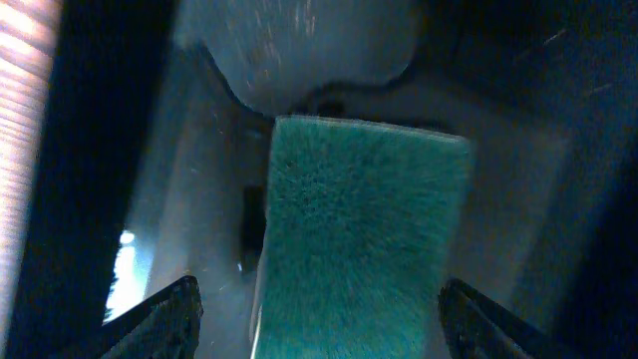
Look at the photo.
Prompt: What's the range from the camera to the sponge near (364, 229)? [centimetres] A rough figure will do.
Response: 9

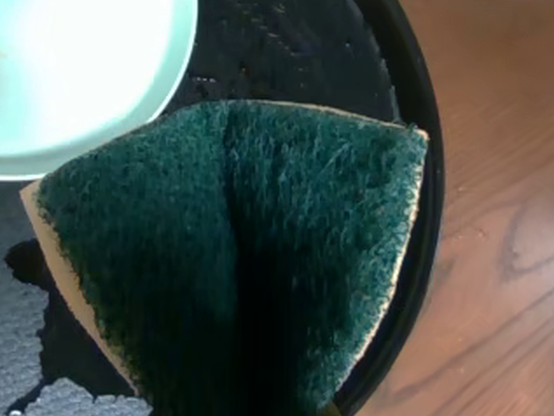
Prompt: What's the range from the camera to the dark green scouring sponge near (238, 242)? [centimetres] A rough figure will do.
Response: 8

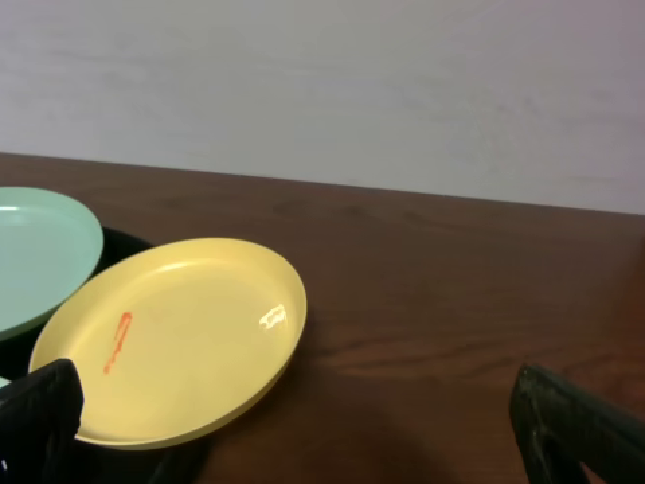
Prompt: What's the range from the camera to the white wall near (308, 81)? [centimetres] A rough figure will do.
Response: 54

